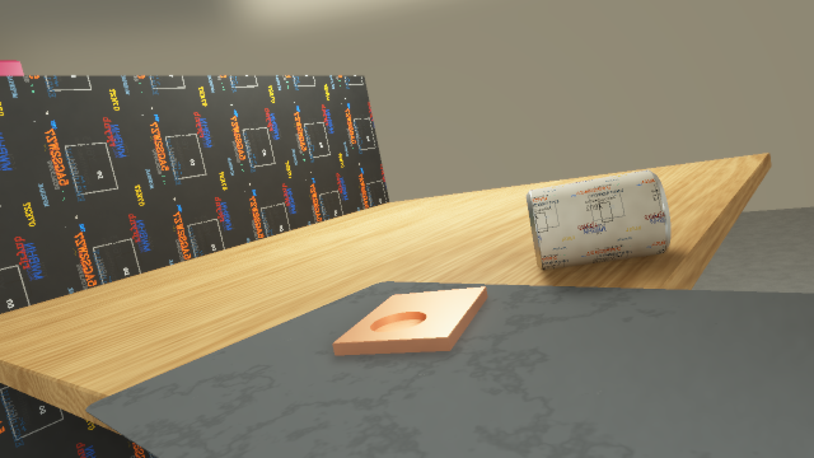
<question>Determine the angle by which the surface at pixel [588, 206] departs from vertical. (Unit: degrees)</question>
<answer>30 degrees</answer>
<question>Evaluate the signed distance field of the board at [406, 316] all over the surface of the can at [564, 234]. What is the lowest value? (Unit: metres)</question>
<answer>0.061 m</answer>
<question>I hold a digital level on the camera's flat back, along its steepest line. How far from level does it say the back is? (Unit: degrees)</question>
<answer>83 degrees</answer>
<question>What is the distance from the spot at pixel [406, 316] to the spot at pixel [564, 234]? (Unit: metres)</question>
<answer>0.152 m</answer>
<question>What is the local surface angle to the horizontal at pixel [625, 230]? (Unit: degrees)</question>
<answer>81 degrees</answer>
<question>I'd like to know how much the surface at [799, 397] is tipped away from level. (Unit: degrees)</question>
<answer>0 degrees</answer>
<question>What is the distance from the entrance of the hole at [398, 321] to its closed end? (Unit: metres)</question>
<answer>0.006 m</answer>
